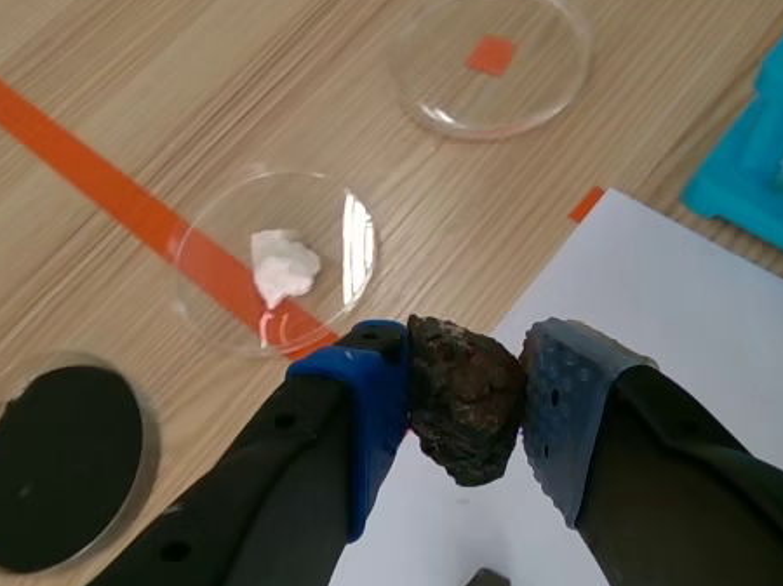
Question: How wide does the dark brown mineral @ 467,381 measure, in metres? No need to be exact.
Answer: 0.02 m.

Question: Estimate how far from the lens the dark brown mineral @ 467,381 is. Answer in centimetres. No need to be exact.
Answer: 13 cm.

